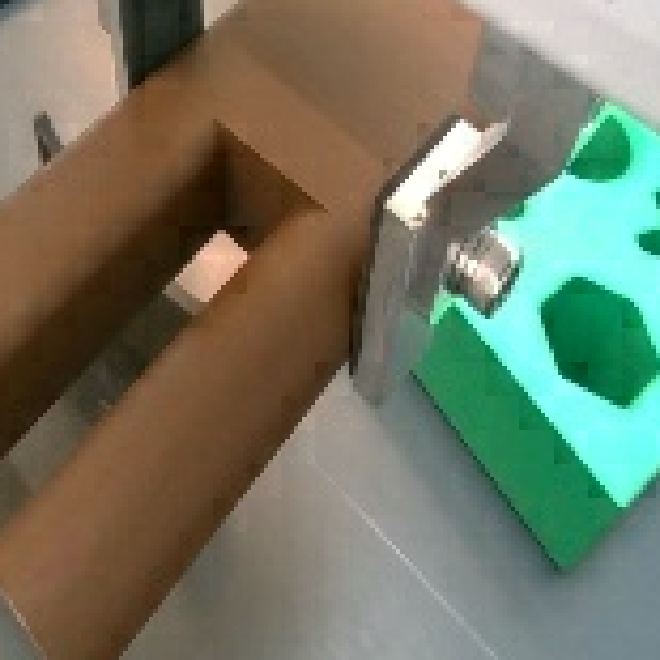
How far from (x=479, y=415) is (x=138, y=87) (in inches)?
8.34

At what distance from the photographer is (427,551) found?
29.8 centimetres

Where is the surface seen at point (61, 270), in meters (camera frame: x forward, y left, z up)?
(0.117, 0.049, 0.008)

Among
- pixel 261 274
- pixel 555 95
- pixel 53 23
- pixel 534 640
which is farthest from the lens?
pixel 53 23

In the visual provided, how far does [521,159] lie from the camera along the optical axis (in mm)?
103

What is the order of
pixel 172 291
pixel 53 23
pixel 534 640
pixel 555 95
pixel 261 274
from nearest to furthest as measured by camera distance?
pixel 555 95, pixel 261 274, pixel 172 291, pixel 534 640, pixel 53 23

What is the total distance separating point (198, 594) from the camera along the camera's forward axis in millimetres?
270

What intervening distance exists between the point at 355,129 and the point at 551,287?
197mm

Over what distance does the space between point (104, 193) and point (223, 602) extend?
178mm

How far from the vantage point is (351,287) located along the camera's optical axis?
0.420ft

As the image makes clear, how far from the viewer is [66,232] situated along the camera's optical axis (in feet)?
0.395

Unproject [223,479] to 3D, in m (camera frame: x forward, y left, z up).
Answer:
(0.111, 0.018, -0.019)

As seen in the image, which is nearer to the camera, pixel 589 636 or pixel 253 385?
pixel 253 385

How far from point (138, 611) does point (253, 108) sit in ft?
0.263

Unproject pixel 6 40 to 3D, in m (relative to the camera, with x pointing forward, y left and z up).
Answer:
(0.409, 0.209, 0.142)

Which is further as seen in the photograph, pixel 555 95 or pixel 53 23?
pixel 53 23

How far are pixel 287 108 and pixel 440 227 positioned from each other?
0.151 feet

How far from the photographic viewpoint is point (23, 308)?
113mm

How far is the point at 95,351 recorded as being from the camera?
0.133 meters

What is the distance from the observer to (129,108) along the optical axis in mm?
138

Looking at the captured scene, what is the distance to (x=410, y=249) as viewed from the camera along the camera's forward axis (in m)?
0.108

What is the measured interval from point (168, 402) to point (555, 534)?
234mm

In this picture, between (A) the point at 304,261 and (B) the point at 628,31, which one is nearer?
(B) the point at 628,31
